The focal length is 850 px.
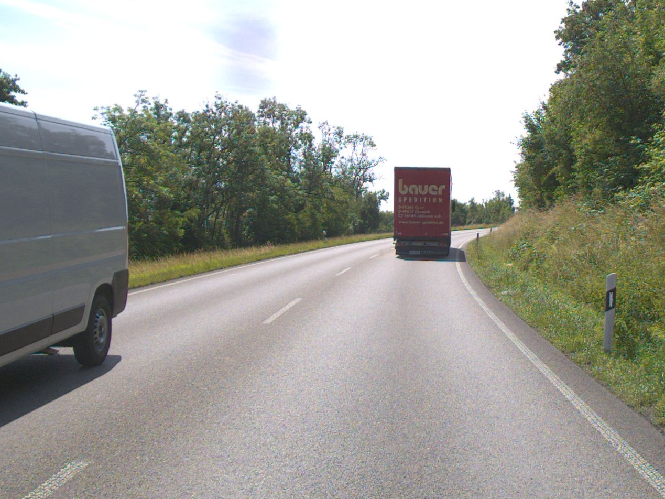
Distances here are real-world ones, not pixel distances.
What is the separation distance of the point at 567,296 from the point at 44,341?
1155cm

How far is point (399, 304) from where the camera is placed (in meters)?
16.2

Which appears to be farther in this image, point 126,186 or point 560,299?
point 560,299

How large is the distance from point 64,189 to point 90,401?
1980 mm

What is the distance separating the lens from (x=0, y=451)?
19.7 feet

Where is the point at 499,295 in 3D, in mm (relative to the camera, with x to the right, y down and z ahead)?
(3639, 963, 18324)

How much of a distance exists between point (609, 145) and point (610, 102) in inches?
91.0

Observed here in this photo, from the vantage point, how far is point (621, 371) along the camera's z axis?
8.64m

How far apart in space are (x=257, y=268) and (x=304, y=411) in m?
21.4

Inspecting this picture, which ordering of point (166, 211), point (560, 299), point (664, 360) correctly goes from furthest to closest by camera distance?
point (166, 211)
point (560, 299)
point (664, 360)

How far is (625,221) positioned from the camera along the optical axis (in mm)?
18636

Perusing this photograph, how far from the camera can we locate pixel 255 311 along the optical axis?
14.8 metres

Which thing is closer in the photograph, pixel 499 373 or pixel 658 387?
pixel 658 387

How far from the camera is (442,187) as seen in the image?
37138 mm

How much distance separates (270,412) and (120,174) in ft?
13.1

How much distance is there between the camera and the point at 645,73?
91.1ft

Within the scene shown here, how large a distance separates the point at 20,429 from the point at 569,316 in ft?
30.9

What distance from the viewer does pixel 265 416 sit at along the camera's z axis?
22.6ft

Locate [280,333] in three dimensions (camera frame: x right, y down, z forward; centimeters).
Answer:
(-72, 111, 1193)

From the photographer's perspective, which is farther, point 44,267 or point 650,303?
point 650,303

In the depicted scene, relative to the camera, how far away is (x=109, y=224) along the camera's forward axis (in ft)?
31.0

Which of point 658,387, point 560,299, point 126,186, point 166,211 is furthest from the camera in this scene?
point 166,211

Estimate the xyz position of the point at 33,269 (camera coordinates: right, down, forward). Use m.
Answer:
(-2.53, 0.16, 7.46)
